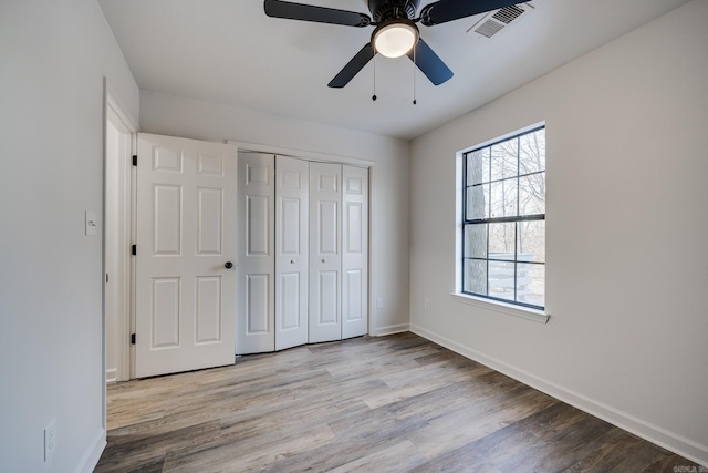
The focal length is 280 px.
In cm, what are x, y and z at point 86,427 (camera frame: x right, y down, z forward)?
(-137, 97, 145)

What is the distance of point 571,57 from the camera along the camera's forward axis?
2.02 m

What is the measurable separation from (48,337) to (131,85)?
2031mm

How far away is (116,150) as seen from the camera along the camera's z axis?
2.36m

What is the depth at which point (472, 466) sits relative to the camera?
1502mm

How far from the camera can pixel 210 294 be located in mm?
2613

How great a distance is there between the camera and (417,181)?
367 centimetres

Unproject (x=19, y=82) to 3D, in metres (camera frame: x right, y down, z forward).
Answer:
(-1.16, -0.54, 0.99)

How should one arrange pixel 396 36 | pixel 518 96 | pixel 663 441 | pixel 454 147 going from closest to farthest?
pixel 396 36, pixel 663 441, pixel 518 96, pixel 454 147

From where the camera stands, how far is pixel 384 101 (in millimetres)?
2703

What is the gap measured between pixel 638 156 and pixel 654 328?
1041mm

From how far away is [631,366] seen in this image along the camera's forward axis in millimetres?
1778

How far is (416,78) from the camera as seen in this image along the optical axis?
7.52ft

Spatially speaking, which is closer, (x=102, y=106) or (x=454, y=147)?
(x=102, y=106)

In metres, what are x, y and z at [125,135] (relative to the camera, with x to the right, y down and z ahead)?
(-1.89, -0.83, 2.36)

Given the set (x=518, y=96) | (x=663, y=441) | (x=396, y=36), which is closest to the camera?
(x=396, y=36)

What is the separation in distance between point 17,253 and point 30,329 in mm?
294

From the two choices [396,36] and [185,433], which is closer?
[396,36]

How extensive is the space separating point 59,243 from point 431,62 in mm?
2072

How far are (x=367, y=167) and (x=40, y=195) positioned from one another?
2.92m

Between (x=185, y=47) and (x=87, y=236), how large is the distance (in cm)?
140

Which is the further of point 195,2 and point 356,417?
point 356,417

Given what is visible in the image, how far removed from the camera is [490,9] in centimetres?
126
